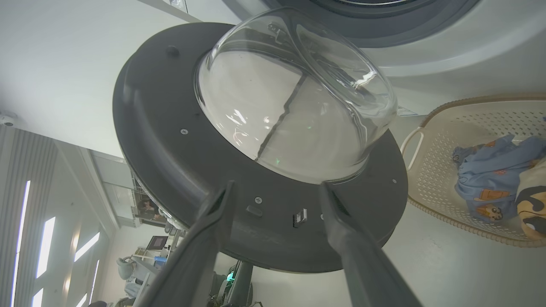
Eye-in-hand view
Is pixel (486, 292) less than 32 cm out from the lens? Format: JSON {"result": false}
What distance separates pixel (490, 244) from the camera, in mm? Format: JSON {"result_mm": 425}
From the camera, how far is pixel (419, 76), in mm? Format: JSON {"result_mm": 407}
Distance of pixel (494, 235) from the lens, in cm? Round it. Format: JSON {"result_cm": 36}
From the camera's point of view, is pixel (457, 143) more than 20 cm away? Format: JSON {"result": true}
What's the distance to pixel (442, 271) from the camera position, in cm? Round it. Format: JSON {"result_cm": 50}
